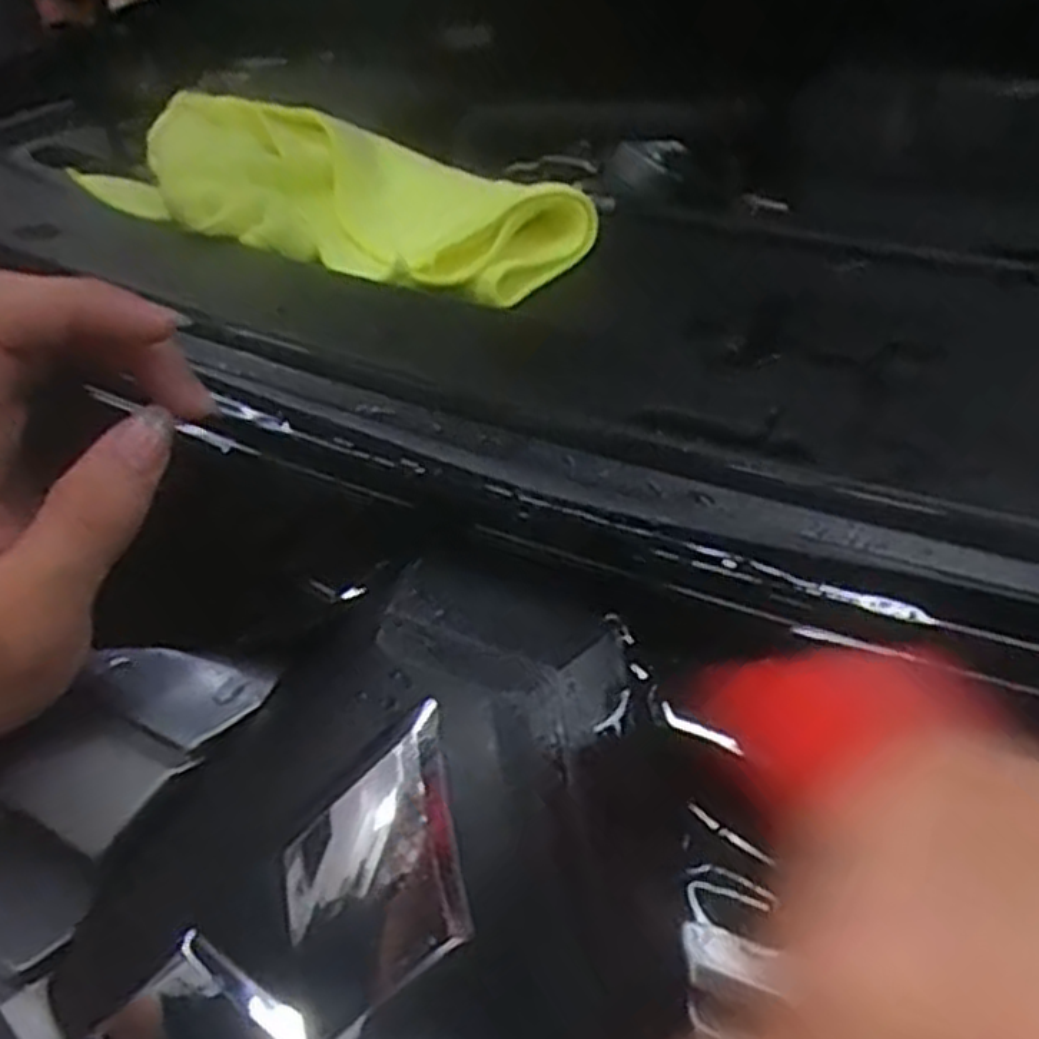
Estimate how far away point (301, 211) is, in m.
0.470
